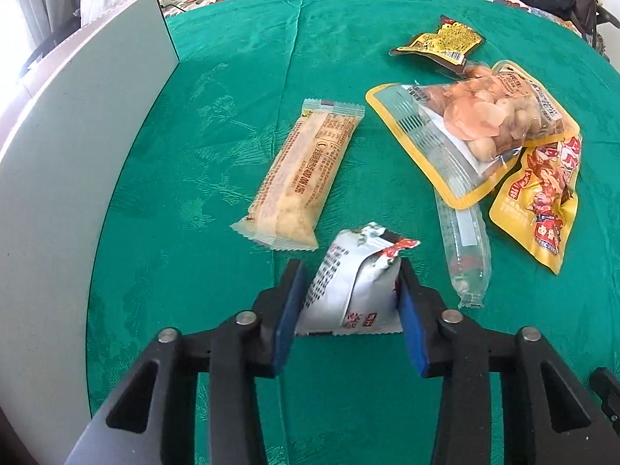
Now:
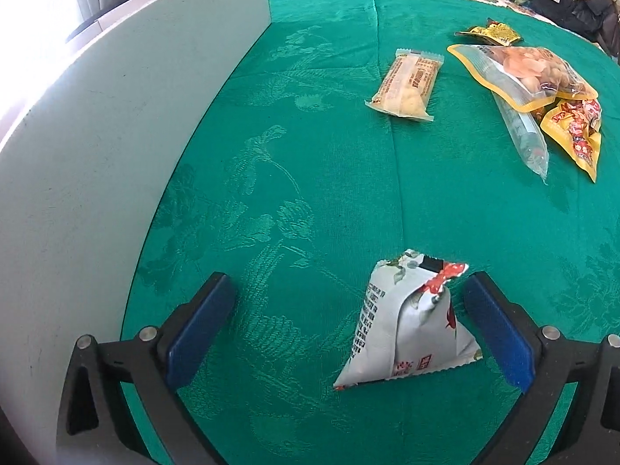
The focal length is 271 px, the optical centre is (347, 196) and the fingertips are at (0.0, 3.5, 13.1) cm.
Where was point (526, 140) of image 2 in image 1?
[457, 257]
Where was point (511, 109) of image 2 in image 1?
[444, 205]
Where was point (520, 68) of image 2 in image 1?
[469, 122]
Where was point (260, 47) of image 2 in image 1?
[160, 108]
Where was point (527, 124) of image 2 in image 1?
[464, 229]
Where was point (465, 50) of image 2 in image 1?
[391, 97]
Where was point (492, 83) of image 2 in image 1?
[424, 155]
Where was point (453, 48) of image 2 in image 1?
[374, 96]
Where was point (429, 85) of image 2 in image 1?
[328, 173]
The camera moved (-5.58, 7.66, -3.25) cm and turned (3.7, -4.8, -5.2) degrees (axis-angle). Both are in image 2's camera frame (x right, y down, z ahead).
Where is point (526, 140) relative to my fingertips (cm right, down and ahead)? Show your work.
In image 1: (457, 257)
Lens distortion: too large to triangulate
Estimated depth ≈ 14.3 cm
Right of the camera ≈ 11.5 cm
Down from the camera ≈ -3.6 cm
From the fingertips = (right, down, depth) - fingertips = (11.5, -3.6, 14.3) - (0.0, 3.5, 13.1) = (11.5, -7.1, 1.2) cm
If I closed now, would that point be between the fingertips? no
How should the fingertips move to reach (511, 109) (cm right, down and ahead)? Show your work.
In image 1: (444, 205)
Lens distortion: too large to triangulate
Estimated depth ≈ 15.8 cm
Right of the camera ≈ 11.6 cm
Down from the camera ≈ -6.2 cm
From the fingertips = (right, down, depth) - fingertips = (11.6, -6.2, 15.8) - (0.0, 3.5, 13.1) = (11.6, -9.7, 2.7) cm
If I closed now, would that point be between the fingertips? no
